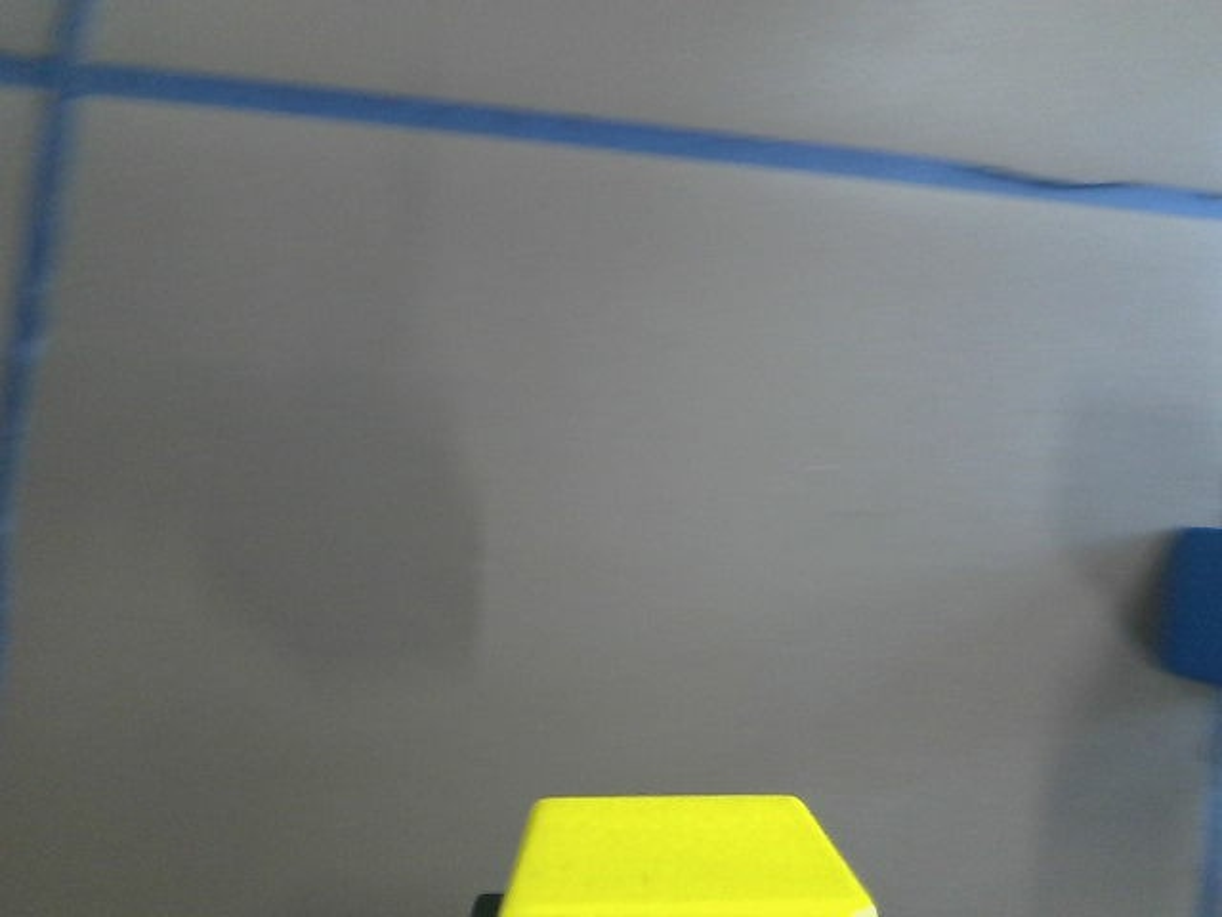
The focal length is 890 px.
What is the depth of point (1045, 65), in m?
0.296
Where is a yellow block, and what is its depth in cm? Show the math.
Pixel: (600, 854)
Opposite edges: (520, 855), (841, 855)
Span in the image = 841 - 520 = 321 px
Real span ≈ 4.8 cm
Depth = focal length · real span / span in the image = 890 · 4.8 / 321 = 13.3 cm
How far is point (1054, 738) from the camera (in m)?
0.293
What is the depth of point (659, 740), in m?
0.277
